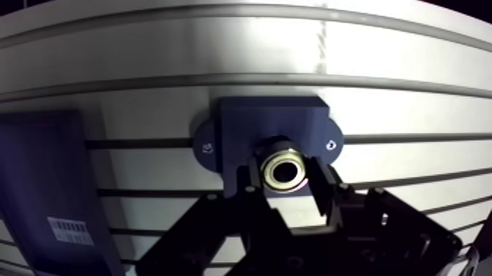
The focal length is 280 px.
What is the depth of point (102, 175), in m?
0.232
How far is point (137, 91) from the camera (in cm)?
20.0
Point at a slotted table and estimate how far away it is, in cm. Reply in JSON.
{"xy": [220, 45], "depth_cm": 18.7}
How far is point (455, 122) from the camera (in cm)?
21.9
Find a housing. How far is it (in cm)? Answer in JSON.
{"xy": [267, 121], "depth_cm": 18.8}
